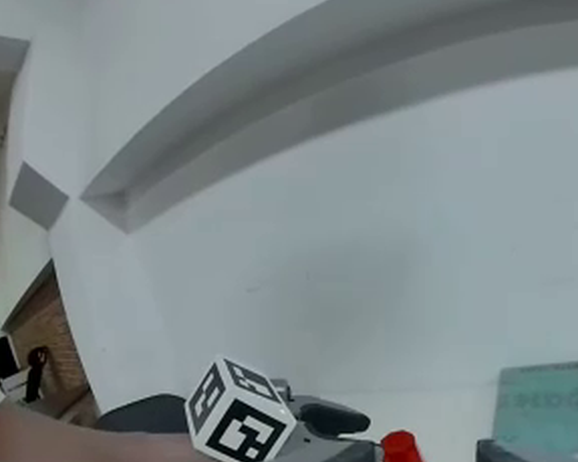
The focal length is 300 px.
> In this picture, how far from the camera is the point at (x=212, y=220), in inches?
34.3 inches
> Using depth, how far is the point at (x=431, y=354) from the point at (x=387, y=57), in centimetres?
59.6 centimetres
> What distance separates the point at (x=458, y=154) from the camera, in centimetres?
48.2 centimetres
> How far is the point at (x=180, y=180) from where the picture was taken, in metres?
0.949 metres
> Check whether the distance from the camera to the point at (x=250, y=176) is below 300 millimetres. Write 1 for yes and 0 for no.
0
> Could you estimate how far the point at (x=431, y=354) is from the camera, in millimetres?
523 millimetres
